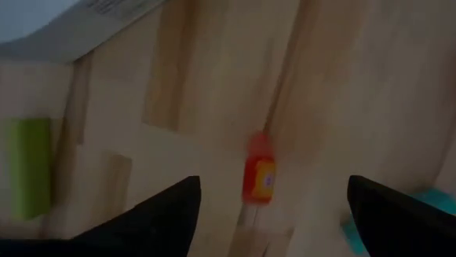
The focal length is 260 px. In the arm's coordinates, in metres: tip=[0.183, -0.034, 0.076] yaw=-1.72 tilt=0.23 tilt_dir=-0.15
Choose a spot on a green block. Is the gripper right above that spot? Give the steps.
Green block: at (28, 132)
Where the gripper would land: (273, 182)
Offset right in the image ~ -0.176 m
Offset up in the image ~ 0.019 m
Image right, in the arm's axes = (cos(yaw), sin(yaw)) = (cos(-1.72), sin(-1.72)) = (-0.149, -0.989)
Image up, in the arm's axes = (-sin(yaw), cos(yaw)) = (0.989, -0.149)
Move = offset right * image right + offset up * image up = -0.176 * (-0.149, -0.989) + 0.019 * (0.989, -0.149) = (0.045, 0.171) m
Goal = tip + move = (0.183, -0.034) + (0.045, 0.171) = (0.228, 0.137) m
Distance to move = sqrt(0.045**2 + 0.171**2) = 0.177 m
Lined up (within 0.02 m)? 0.177 >= 0.02, so no
